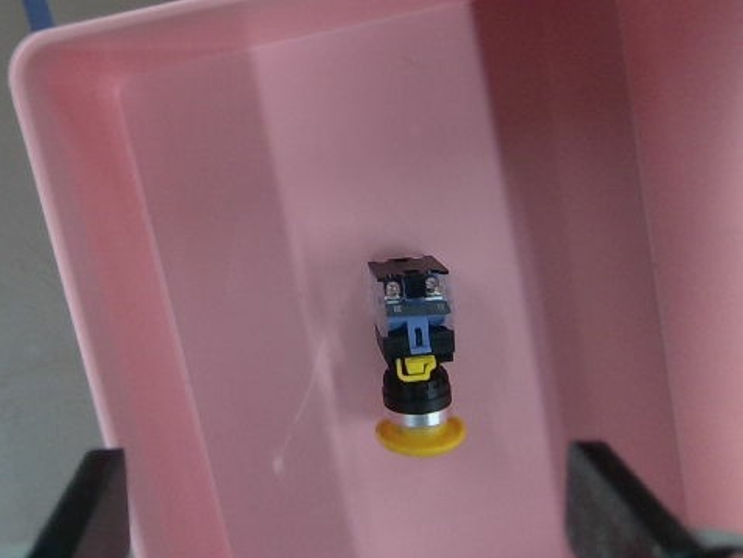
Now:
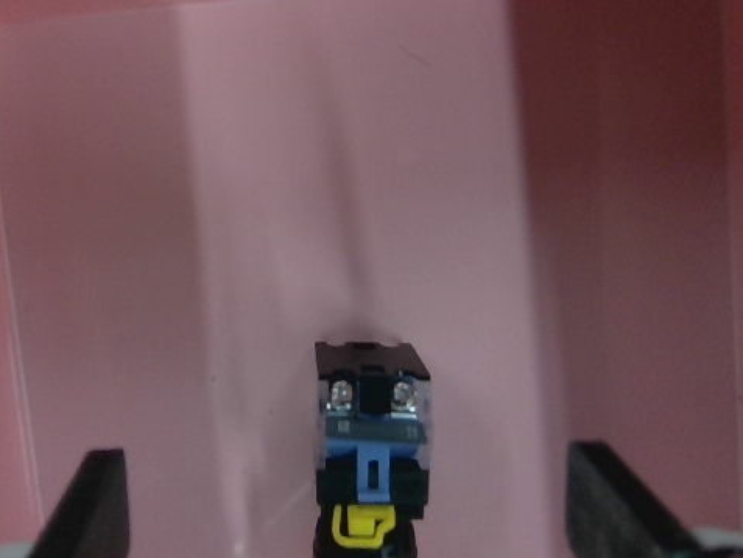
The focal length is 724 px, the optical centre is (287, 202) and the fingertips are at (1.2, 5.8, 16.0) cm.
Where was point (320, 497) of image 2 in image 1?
[386, 355]
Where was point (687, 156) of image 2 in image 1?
[604, 110]
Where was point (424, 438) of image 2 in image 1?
[449, 310]
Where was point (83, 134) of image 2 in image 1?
[194, 141]
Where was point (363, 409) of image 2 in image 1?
[408, 296]
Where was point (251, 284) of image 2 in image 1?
[320, 228]
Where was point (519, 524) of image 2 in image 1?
[515, 362]
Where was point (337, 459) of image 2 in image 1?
[395, 330]
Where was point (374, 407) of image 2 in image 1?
[415, 294]
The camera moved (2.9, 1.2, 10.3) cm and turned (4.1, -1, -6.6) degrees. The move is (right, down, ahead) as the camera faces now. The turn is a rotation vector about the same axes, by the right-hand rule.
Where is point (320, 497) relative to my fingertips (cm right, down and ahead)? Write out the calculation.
Match in image 1: (386, 355)
Lens distortion: small
Without the rotation = (386, 355) rotated by (-4.1, 1, 6.6) degrees = (379, 422)
Disparity in y = 422 - 497 = -75 px
Pixels from centre = 422 - 202 = 220 px
Depth = (focal length * move down - pixels from centre * move ahead) / disparity = (724 * 1.2 - 220 * 10.3) / (-75) = (868.8 - 2266) / (-75) = -1397.2 / (-75) = 18.6 cm
Right of the camera = (x - centre x) * depth / focal length = (320 - 287) * 18.6 / 724 = 0.8 cm
Down from the camera = (y - centre y) * depth / focal length = (497 - 202) * 18.6 / 724 = 7.6 cm
Offset = (right, down, depth) - fingertips = (0.8, 7.6, 18.6) - (1.2, 5.8, 16.0) = (-0.4, 1.8, 2.6) cm
If I closed now, would that point be between the fingertips? no
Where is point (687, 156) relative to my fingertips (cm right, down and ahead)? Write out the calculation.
Match in image 1: (604, 110)
Lens distortion: small
Without the rotation = (604, 110) rotated by (-4.1, 1, 6.6) degrees = (623, 199)
Disparity in x = 623 - 687 = -64 px
Pixels from centre = 623 - 287 = 336 px
Depth = (focal length * move right - pixels from centre * move ahead) / disparity = (724 * 2.9 - 336 * 10.3) / (-64) = (2099.6 - 3460.8) / (-64) = -1361.2 / (-64) = 21.3 cm
Right of the camera = (x - centre x) * depth / focal length = (687 - 287) * 21.3 / 724 = 11.8 cm
Down from the camera = (y - centre y) * depth / focal length = (156 - 202) * 21.3 / 724 = -1.4 cm
Offset = (right, down, depth) - fingertips = (11.8, -1.4, 21.3) - (1.2, 5.8, 16.0) = (10.6, -7.2, 5.3) cm
If I closed now, would that point be between the fingertips? no
